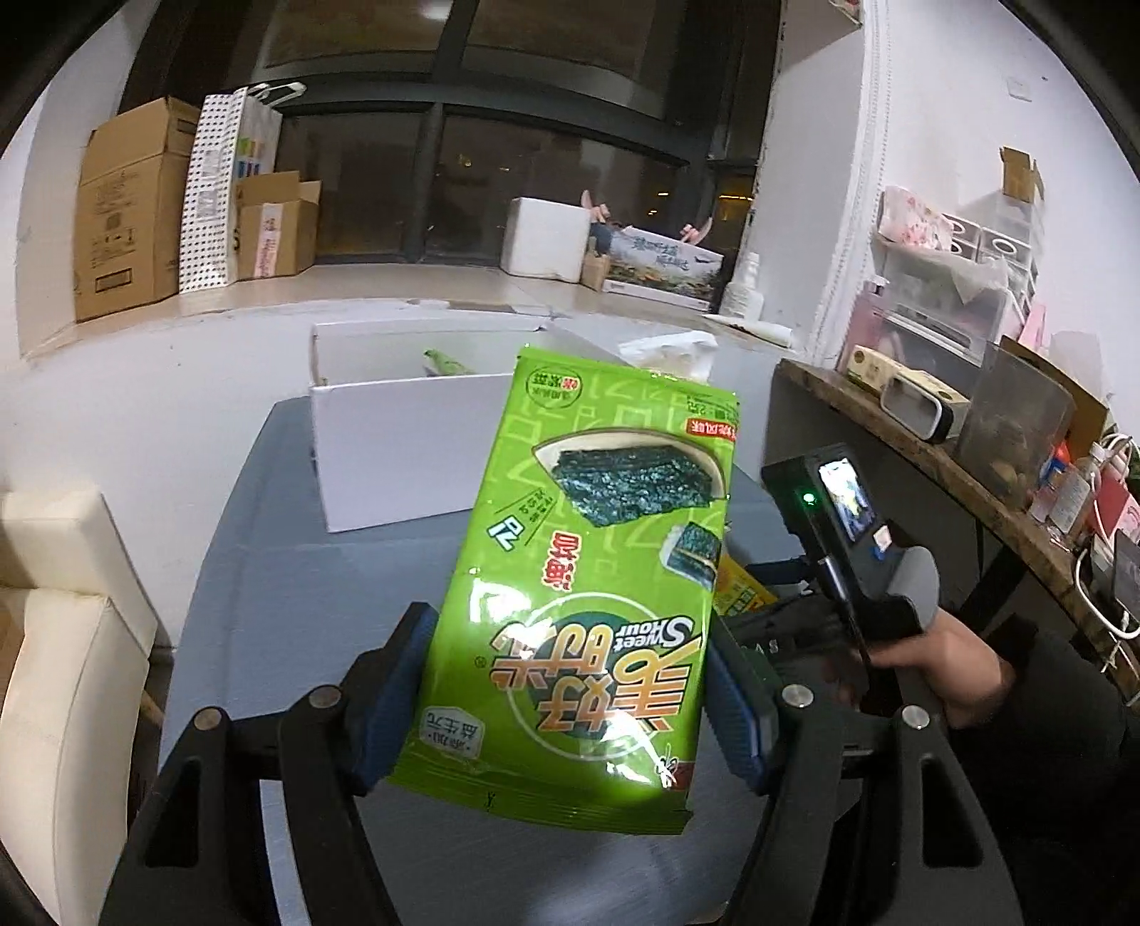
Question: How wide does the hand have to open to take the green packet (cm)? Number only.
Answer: 6.5

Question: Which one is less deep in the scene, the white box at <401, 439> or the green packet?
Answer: green packet

